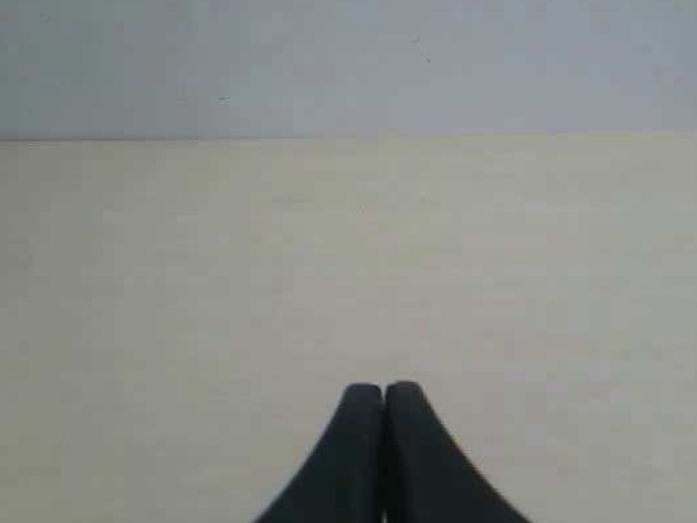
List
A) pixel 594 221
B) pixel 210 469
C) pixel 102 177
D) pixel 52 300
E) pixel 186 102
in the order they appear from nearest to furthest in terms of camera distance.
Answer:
pixel 210 469 < pixel 52 300 < pixel 594 221 < pixel 102 177 < pixel 186 102

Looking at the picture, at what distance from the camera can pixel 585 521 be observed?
0.306 meters

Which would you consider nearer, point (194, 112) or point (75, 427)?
point (75, 427)

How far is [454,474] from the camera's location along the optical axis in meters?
0.085

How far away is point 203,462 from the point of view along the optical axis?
1.100 ft

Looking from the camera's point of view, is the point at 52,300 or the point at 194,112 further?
the point at 194,112

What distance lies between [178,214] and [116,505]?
0.279 metres

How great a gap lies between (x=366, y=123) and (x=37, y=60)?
0.323 metres

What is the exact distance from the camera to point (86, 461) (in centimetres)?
33.7

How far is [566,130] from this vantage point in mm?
687

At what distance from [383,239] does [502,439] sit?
0.678ft

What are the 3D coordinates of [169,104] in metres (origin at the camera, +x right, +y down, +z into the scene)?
(-0.181, -0.159, 0.668)

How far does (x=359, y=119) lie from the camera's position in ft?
2.225

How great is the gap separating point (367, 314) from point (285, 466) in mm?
129

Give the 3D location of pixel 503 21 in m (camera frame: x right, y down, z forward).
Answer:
(0.150, -0.231, 0.621)

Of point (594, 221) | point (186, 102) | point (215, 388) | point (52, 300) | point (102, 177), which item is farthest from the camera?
point (186, 102)

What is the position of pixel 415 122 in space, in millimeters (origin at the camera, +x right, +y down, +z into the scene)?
(70, -147, 680)

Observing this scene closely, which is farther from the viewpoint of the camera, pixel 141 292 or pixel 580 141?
pixel 580 141

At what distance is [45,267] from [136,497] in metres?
0.228

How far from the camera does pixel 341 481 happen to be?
84 millimetres

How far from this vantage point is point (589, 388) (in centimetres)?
37.5

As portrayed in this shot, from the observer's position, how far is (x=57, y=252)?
0.498m

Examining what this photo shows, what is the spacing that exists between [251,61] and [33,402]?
1.289 feet
